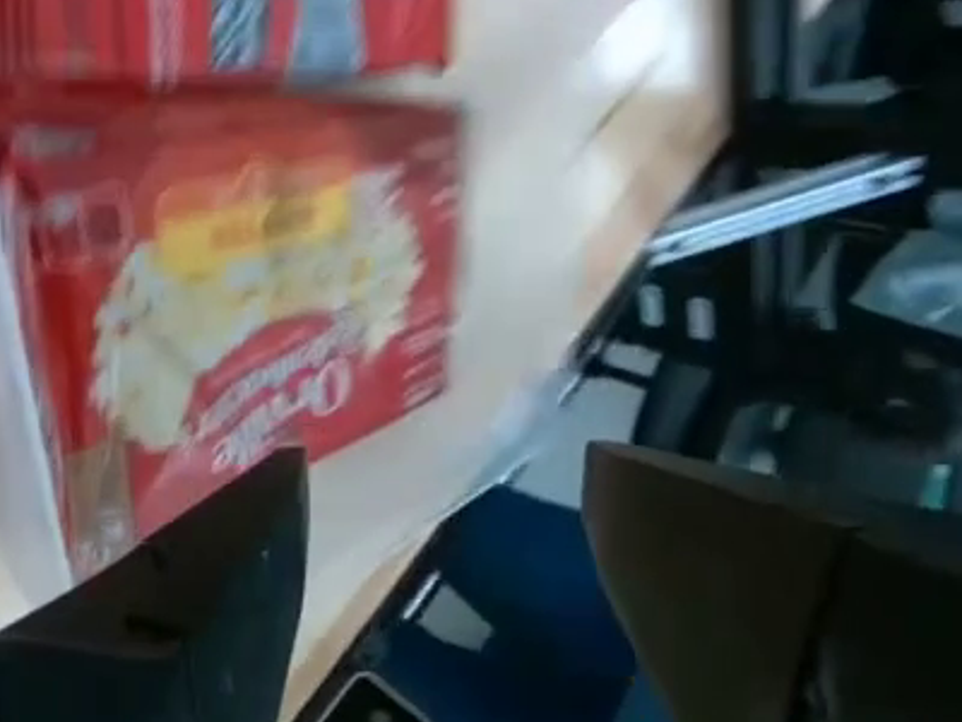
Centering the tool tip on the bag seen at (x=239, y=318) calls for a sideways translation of 0.047 metres left.
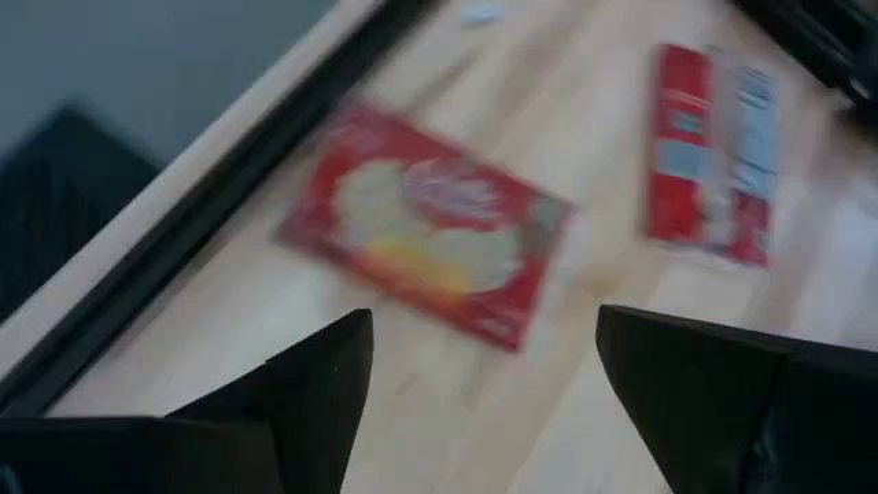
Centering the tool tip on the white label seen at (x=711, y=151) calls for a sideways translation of 0.206 metres right.
